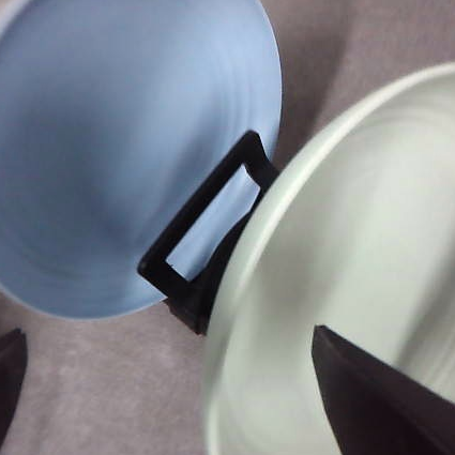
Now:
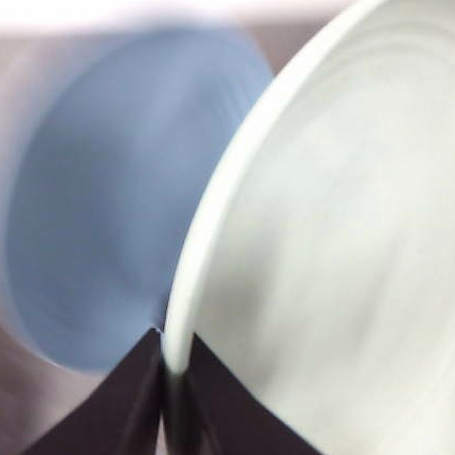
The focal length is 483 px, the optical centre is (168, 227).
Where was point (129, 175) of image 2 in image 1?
[100, 104]
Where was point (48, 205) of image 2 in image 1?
[10, 130]
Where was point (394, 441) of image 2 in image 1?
hidden
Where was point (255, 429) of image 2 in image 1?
on the gripper
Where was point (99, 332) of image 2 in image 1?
[70, 273]
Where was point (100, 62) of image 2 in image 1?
out of view
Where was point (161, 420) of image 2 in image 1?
on the gripper
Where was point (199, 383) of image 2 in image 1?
on the gripper
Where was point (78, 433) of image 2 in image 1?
on the gripper
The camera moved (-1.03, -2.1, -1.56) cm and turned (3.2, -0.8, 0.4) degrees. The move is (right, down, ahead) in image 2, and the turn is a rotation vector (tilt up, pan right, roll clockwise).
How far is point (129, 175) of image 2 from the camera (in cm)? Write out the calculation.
In image 1: (100, 104)
Lens distortion: small
Corrected for the turn = (100, 104) rotated by (-3.2, 0.8, -0.4) degrees = (107, 133)
Disparity in y = 133 − 175 = -42 px
Pixels from centre = 133 − 227 = -94 px
Depth = (focal length × move down − pixels from centre × move ahead) ÷ disparity = (483 × (-2.1) − (-94) × (-1.56)) ÷ (-42) = (-1014.3 − 146.64) ÷ (-42) = -1160.94 ÷ (-42) = 27.6 cm
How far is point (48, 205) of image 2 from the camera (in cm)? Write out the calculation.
In image 1: (10, 130)
Lens distortion: small
Corrected for the turn = (10, 130) rotated by (-3.2, 0.8, -0.4) degrees = (18, 159)
Disparity in y = 159 − 205 = -46 px
Pixels from centre = 159 − 227 = -68 px
Depth = (focal length × move down − pixels from centre × move ahead) ÷ disparity = (483 × (-2.1) − (-68) × (-1.56)) ÷ (-46) = (-1014.3 − 106.08) ÷ (-46) = -1120.38 ÷ (-46) = 24.4 cm
